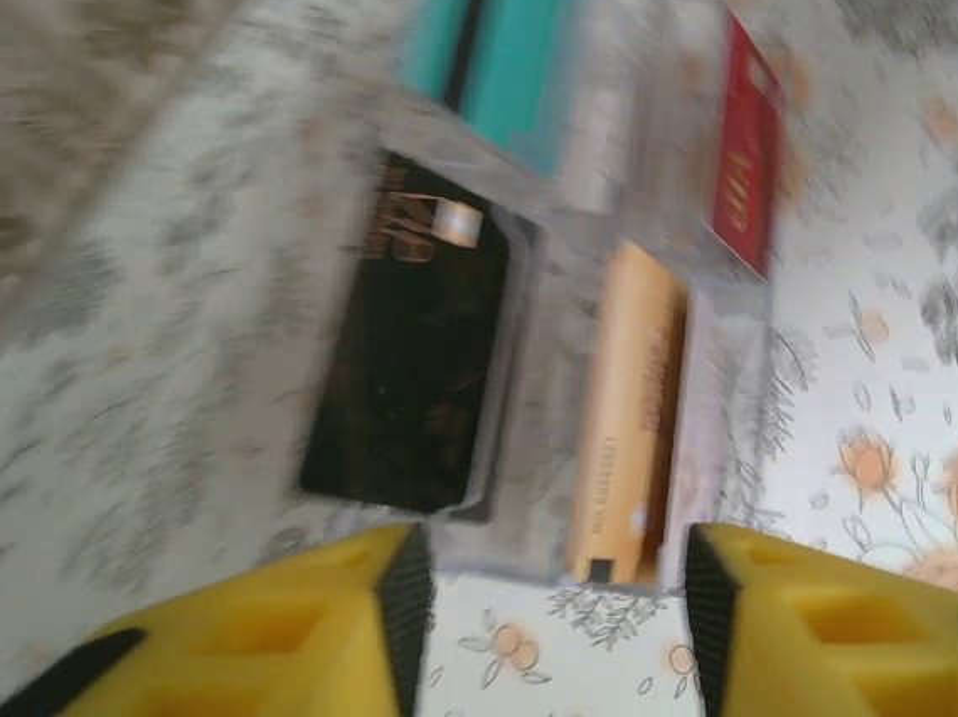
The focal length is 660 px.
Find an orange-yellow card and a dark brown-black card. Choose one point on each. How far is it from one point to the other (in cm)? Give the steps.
Orange-yellow card: at (623, 414), depth ~ 17.7 cm
Dark brown-black card: at (413, 355), depth ~ 16.0 cm
Gap in the image plane ~ 5.6 cm
Depth gap = 17.7 - 16.0 = 1.7 cm
Total distance = sqrt(gap in the image plane**2 + depth gap**2) = sqrt(5.6**2 + 1.7**2) = 5.9 cm
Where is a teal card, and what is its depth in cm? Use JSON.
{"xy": [505, 27], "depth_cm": 18.7}
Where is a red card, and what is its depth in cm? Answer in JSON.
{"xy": [746, 145], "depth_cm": 23.0}
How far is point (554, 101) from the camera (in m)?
0.20
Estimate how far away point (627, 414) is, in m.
0.18
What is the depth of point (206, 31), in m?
0.35
